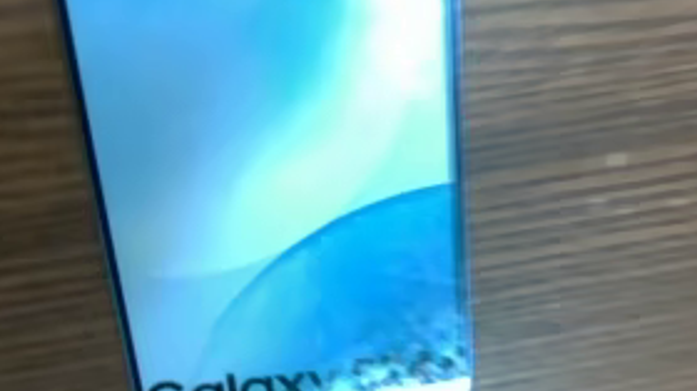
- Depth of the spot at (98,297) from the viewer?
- 7.1 in
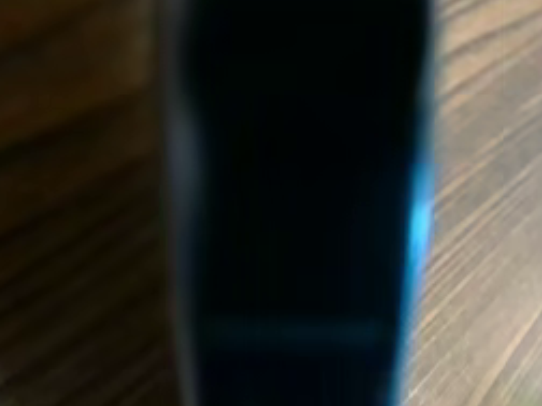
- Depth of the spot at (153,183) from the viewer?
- 4.2 in
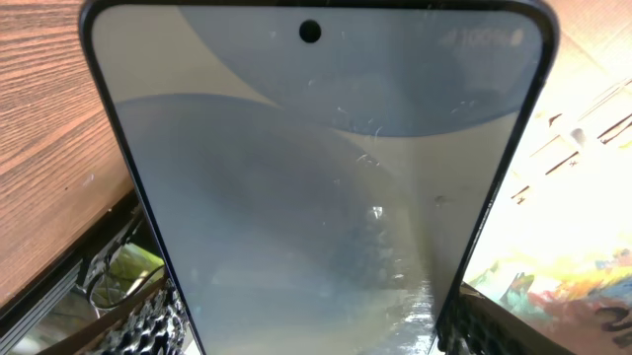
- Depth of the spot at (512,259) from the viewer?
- 44.2 in
